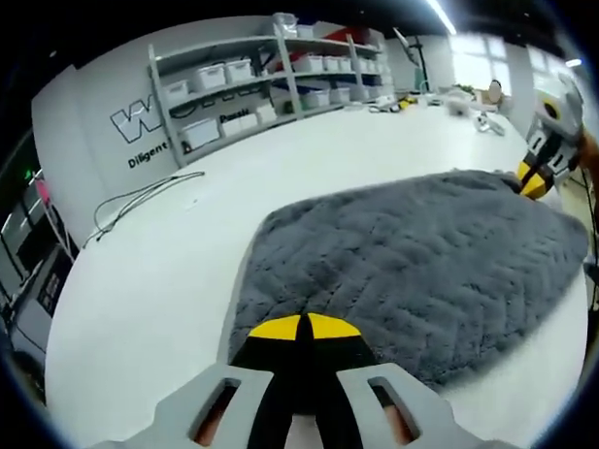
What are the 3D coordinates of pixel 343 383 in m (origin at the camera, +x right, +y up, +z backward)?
(0.014, -0.052, -0.051)

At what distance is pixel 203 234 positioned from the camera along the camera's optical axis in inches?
10.35

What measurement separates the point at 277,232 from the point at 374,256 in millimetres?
88

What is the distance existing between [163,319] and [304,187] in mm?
252

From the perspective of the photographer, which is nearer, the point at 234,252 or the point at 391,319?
the point at 391,319

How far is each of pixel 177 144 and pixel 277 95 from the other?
1.720m

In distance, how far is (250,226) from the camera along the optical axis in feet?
0.817

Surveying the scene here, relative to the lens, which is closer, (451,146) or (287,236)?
(287,236)

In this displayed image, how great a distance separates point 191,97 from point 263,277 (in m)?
2.109

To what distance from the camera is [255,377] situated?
2.15 inches

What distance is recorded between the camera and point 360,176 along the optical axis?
11.70 inches

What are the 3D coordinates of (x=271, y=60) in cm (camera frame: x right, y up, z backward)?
(-43.4, 245.6, -234.7)

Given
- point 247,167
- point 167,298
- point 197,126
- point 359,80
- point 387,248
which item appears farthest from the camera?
point 359,80

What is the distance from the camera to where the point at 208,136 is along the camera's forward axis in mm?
1988

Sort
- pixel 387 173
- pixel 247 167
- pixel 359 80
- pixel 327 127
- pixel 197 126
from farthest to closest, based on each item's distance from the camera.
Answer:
pixel 359 80 → pixel 197 126 → pixel 327 127 → pixel 247 167 → pixel 387 173

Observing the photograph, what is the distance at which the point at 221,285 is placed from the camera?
0.573 ft

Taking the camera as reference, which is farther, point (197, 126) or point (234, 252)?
point (197, 126)

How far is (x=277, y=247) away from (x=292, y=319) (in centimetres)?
8.1

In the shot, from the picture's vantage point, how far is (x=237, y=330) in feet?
0.378

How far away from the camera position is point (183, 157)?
1.772 metres

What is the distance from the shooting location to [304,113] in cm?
241.2

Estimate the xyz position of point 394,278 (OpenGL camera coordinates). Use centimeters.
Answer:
(6.4, -3.7, -12.5)

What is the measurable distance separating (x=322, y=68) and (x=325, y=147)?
279.4cm
